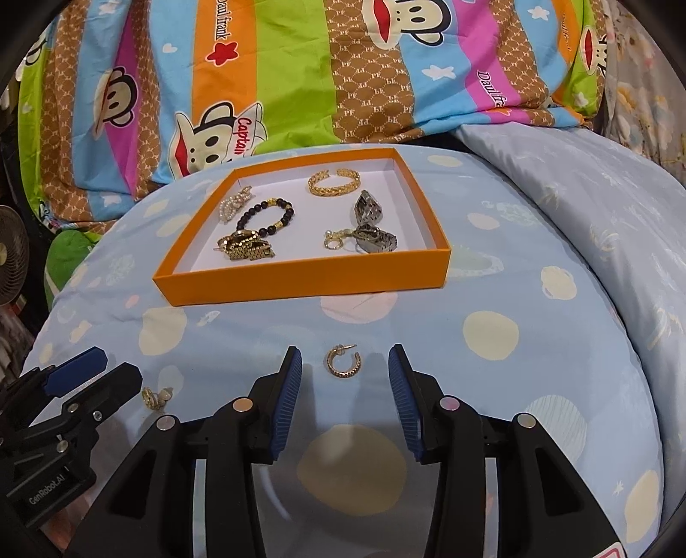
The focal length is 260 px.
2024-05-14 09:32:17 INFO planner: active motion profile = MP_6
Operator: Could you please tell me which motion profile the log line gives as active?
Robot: MP_6
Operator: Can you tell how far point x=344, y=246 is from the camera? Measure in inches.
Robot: 8.2
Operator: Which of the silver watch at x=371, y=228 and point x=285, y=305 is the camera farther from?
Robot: silver watch at x=371, y=228
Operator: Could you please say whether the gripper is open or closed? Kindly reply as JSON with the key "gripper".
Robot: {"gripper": "open"}
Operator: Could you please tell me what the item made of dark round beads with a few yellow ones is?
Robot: A beaded bracelet
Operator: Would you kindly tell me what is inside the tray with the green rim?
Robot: The rim is orange; it holds jewellery.
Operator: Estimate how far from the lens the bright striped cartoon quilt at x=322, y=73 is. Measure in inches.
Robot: 14.6
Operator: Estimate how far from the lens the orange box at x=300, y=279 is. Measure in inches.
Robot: 6.4
